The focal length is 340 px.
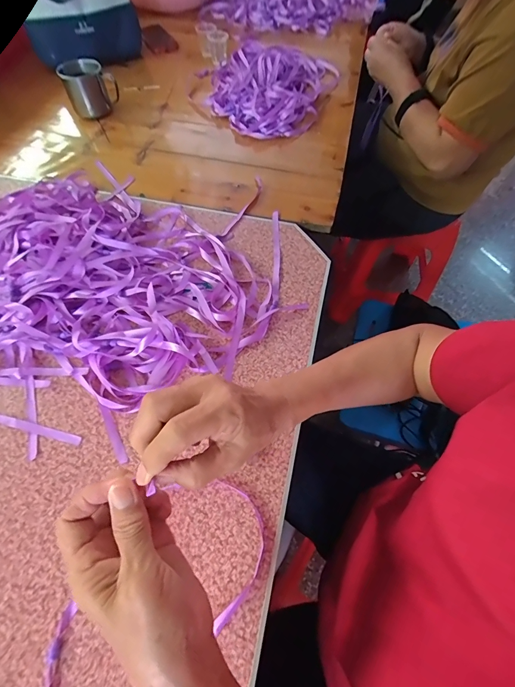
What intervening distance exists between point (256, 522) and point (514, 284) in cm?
143.6

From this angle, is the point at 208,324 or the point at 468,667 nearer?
the point at 468,667

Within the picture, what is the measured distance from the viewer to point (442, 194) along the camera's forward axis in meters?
0.79

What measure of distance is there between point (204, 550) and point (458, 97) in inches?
33.90

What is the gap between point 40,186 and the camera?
0.59 metres

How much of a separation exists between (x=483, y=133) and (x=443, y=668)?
76.6cm

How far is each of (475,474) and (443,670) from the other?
0.12m

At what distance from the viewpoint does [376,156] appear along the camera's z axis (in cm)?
92.4

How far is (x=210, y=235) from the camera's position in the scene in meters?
0.55

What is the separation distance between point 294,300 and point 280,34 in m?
0.99

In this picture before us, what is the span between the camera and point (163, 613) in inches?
7.98

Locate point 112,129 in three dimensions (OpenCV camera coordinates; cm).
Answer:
(-30.1, -44.5, 70.1)

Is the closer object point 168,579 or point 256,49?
point 168,579

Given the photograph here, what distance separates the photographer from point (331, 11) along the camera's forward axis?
3.550ft

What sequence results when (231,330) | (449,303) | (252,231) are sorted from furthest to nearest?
(449,303) > (252,231) > (231,330)

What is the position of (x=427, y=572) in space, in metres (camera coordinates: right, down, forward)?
(0.126, 0.169, 0.250)

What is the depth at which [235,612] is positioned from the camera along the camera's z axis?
1.044 ft

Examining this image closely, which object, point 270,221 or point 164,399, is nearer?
point 164,399

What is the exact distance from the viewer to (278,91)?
0.72m

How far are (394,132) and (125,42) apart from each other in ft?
2.29

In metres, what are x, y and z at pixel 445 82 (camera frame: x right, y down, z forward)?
(0.399, -0.554, 0.717)

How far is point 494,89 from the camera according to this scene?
1.886 feet

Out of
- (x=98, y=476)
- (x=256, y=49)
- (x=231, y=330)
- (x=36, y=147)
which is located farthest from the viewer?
(x=256, y=49)
